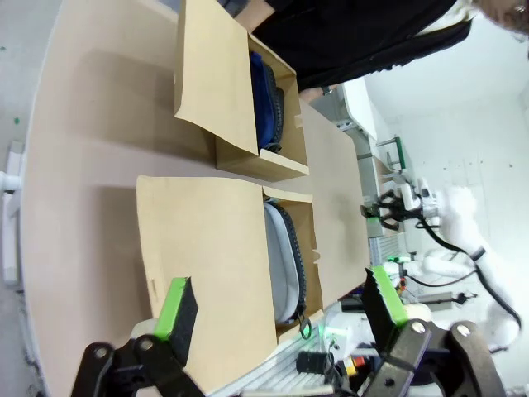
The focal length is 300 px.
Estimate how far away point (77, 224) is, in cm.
28.8
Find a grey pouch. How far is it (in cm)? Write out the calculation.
Position in the image: (285, 256)
Opposite edges: (281, 207), (292, 321)
Size in the image = √((292 - 281)² + (321 - 207)²) = 115 px
Actual size ≈ 20.0 cm
Distance from the camera = focal length × actual size / size in the image = 300 × 20.0 / 115 = 52.2 cm
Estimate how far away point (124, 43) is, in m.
0.358
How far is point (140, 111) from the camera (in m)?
0.377
